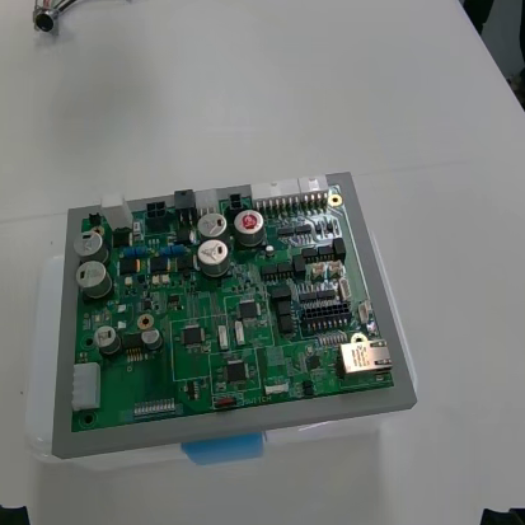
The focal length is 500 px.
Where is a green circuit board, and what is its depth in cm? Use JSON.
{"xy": [291, 312], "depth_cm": 28.6}
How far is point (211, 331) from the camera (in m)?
0.28
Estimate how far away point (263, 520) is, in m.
0.36
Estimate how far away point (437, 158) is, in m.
0.53
